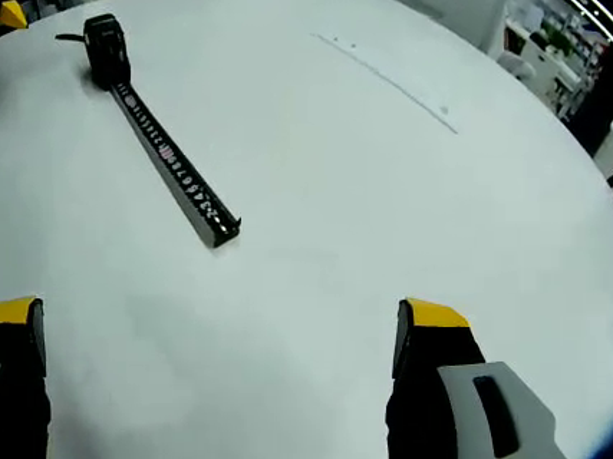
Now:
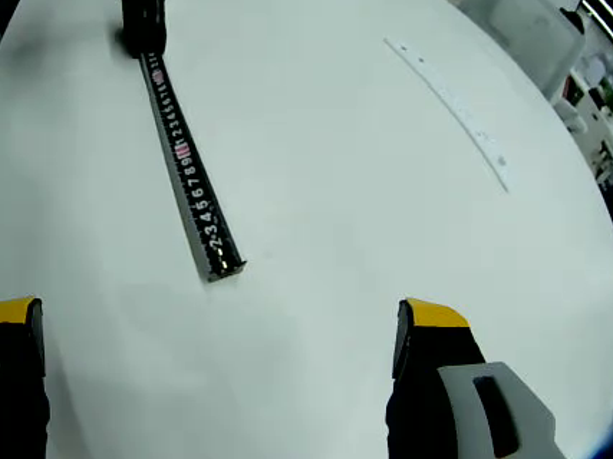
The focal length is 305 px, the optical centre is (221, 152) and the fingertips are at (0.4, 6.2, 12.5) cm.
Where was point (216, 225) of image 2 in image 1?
[209, 201]
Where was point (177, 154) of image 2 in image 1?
[162, 155]
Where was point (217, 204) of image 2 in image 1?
[206, 184]
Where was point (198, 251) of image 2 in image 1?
[199, 223]
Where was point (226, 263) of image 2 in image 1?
[224, 226]
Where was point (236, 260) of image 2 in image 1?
[232, 222]
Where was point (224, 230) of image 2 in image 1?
[216, 202]
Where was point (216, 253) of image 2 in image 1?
[214, 221]
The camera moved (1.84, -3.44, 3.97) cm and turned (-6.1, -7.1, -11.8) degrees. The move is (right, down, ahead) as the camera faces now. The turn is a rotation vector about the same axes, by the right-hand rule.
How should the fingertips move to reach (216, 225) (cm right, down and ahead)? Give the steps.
Match in image 1: (209, 201)
Lens distortion: small
Corrected for the turn = (209, 201) rotated by (6.1, 7.1, 11.8) degrees = (240, 169)
Disparity in y = 169 - 225 = -56 px
Pixels from centre = 169 - 152 = 17 px
Depth = (focal length × move down - pixels from centre × move ahead) / disparity = (305 × (-3.44) - 17 × 3.97) / (-56) = (-1049.2 - 67.49) / (-56) = -1116.69 / (-56) = 19.9 cm
Right of the camera = (x - centre x) × depth / focal length = (216 - 221) × 19.9 / 305 = -0.3 cm
Down from the camera = (y - centre y) × depth / focal length = (225 - 152) × 19.9 / 305 = 4.8 cm
Offset = (right, down, depth) - fingertips = (-0.3, 4.8, 19.9) - (0.4, 6.2, 12.5) = (-0.7, -1.4, 7.4) cm
Between the fingers? no
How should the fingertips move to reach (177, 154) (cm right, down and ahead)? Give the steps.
Match in image 1: (162, 155)
Lens distortion: small
Corrected for the turn = (162, 155) rotated by (6.1, 7.1, 11.8) degrees = (204, 115)
Disparity in y = 115 - 154 = -39 px
Pixels from centre = 115 - 152 = -37 px
Depth = (focal length × move down - pixels from centre × move ahead) / disparity = (305 × (-3.44) - (-37) × 3.97) / (-39) = (-1049.2 - (-146.89)) / (-39) = -902.31 / (-39) = 23.1 cm
Right of the camera = (x - centre x) × depth / focal length = (177 - 221) × 23.1 / 305 = -3.3 cm
Down from the camera = (y - centre y) × depth / focal length = (154 - 152) × 23.1 / 305 = 0.2 cm
Offset = (right, down, depth) - fingertips = (-3.3, 0.2, 23.1) - (0.4, 6.2, 12.5) = (-3.7, -6.0, 10.6) cm
Between the fingers? no
